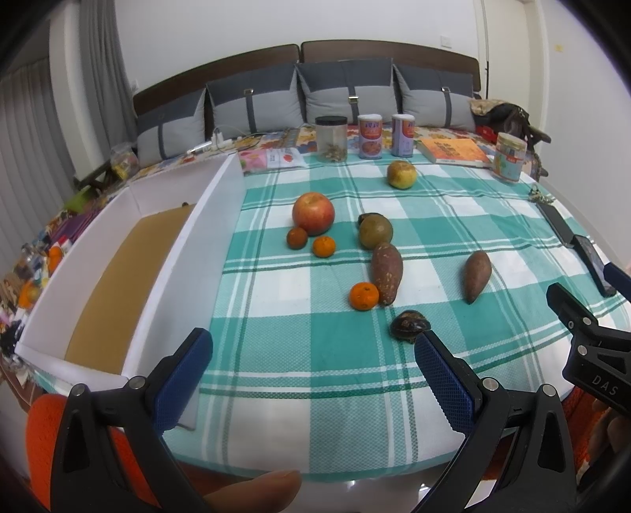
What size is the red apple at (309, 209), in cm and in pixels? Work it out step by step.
Physical span ≈ 6.4 cm
Edge pixels: (296, 200), (330, 225)
Apparent span = √((330 - 296)² + (225 - 200)²) = 42 px
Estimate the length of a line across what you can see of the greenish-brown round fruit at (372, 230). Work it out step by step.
Physical span ≈ 4.7 cm
Edge pixels: (359, 236), (391, 223)
Apparent span = √((391 - 359)² + (236 - 223)²) = 35 px
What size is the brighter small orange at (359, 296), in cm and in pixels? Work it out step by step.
Physical span ≈ 3.3 cm
Edge pixels: (348, 296), (379, 296)
Apparent span = 379 - 348 = 31 px
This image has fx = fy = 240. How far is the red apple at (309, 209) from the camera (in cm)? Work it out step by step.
Depth = focal length × physical span / apparent span = 240 × 6.4 / 42 = 36.6 cm
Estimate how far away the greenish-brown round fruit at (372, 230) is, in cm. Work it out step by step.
Depth = focal length × physical span / apparent span = 240 × 4.7 / 35 = 32.2 cm
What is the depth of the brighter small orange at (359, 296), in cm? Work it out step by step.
Depth = focal length × physical span / apparent span = 240 × 3.3 / 31 = 25.5 cm
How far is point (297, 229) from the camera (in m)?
0.351
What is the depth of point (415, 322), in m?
0.216
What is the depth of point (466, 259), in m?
0.304
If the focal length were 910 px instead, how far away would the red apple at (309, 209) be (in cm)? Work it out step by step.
Depth = focal length × physical span / apparent span = 910 × 6.4 / 42 = 138.7 cm
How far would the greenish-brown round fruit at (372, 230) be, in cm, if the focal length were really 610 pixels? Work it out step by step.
Depth = focal length × physical span / apparent span = 610 × 4.7 / 35 = 81.9 cm
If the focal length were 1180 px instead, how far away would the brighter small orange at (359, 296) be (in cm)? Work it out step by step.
Depth = focal length × physical span / apparent span = 1180 × 3.3 / 31 = 125.6 cm
